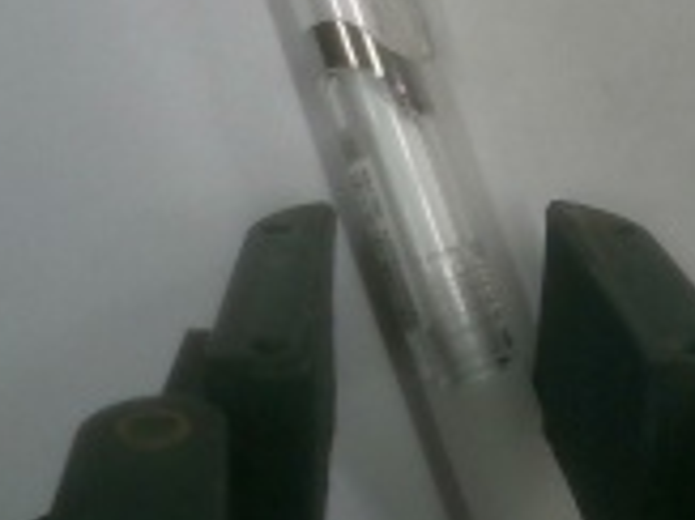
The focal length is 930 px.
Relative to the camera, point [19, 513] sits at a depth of 113 mm.
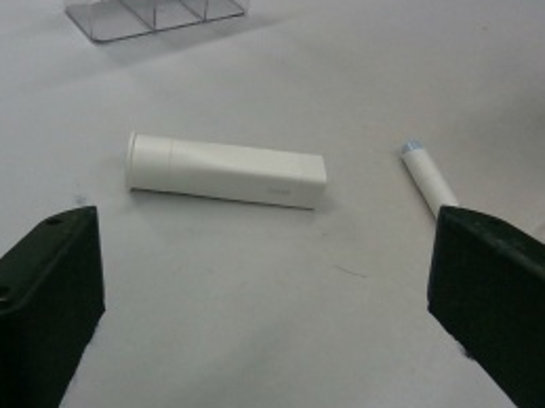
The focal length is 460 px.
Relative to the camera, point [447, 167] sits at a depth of 260 mm.
